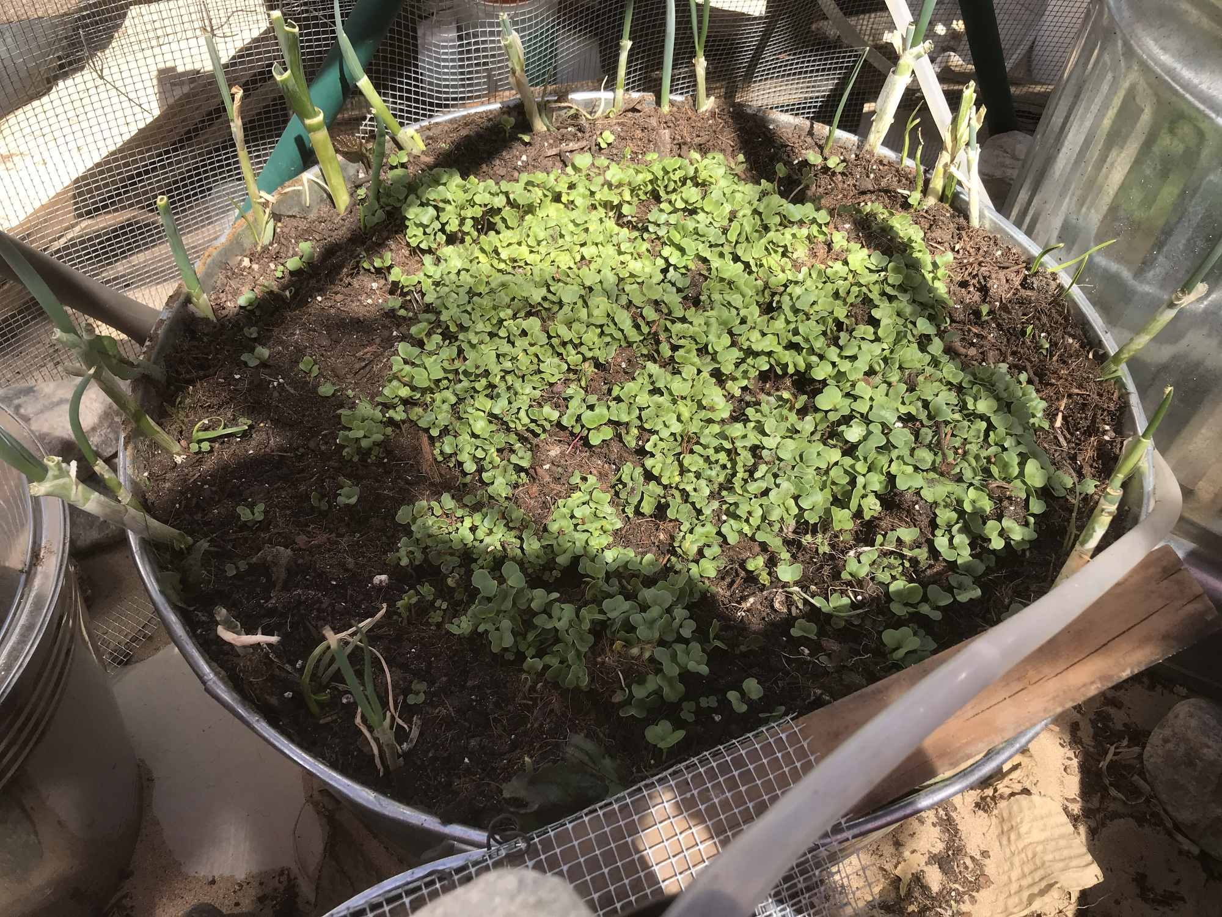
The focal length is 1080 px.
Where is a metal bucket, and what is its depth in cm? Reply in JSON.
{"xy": [428, 825], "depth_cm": 42.4}
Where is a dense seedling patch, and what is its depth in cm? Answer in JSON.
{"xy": [688, 417], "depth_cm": 56.6}
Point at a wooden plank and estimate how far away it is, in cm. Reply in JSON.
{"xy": [1040, 677], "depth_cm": 43.7}
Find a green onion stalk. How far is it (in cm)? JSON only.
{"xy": [238, 140], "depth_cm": 56.6}
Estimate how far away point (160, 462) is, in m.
0.537
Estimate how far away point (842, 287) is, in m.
0.604
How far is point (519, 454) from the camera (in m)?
0.559
